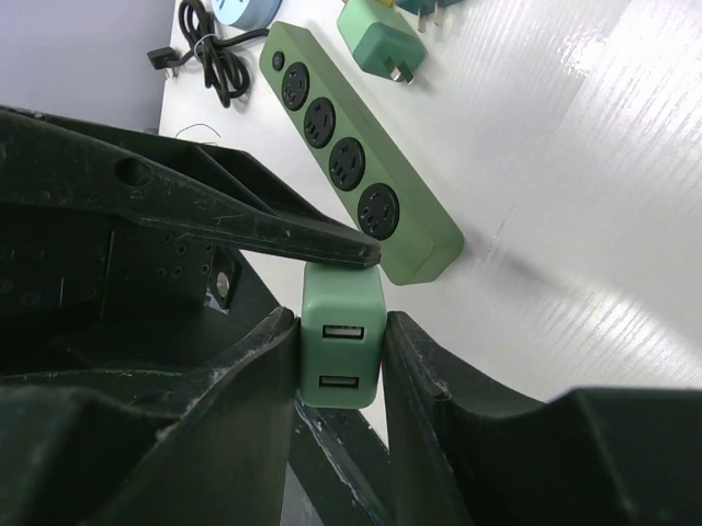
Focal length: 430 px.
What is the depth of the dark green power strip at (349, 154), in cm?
29.9
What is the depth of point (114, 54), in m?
0.632
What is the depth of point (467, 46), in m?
0.251
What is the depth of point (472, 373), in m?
0.084
